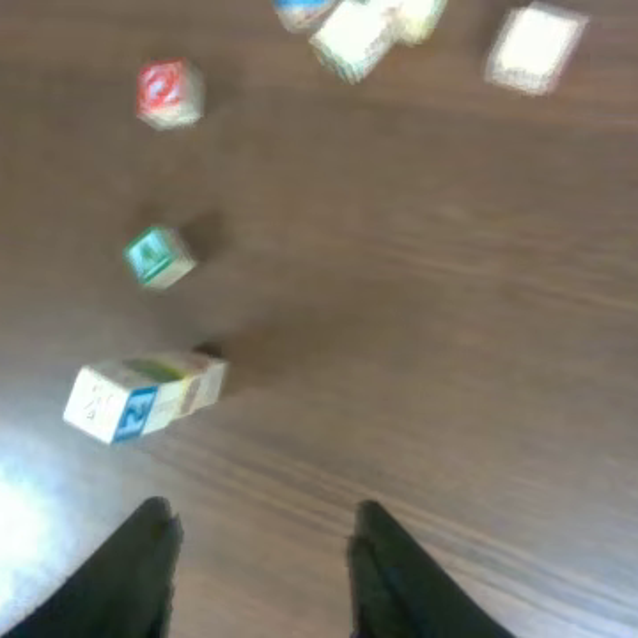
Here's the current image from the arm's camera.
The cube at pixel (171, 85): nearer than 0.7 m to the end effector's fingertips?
Yes.

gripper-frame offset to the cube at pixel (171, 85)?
0.060 m left, 0.053 m up, 0.333 m forward.

